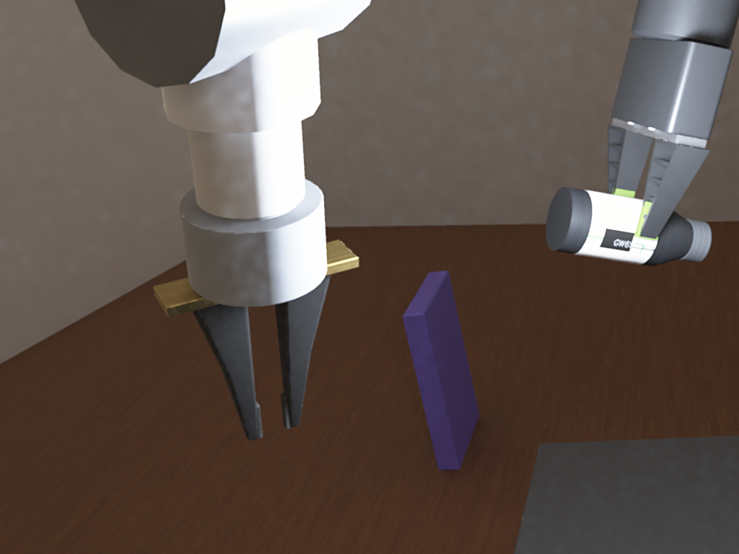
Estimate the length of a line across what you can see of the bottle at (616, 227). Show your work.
Physical size ~ 11.5 cm
Endpoints: (547, 216), (710, 243)
Size in pixels = sqrt((710 - 547)**2 + (243 - 216)**2) = 165 px
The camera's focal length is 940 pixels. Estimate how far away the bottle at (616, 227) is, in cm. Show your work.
Distance = focal length * physical size / size in pixels = 940 * 11.5 / 165 = 65.5 cm
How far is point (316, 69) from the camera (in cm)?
43.1
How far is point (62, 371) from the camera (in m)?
3.348
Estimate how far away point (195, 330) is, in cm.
342.0
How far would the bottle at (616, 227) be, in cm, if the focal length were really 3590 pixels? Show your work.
Distance = focal length * physical size / size in pixels = 3590 * 11.5 / 165 = 250.2 cm
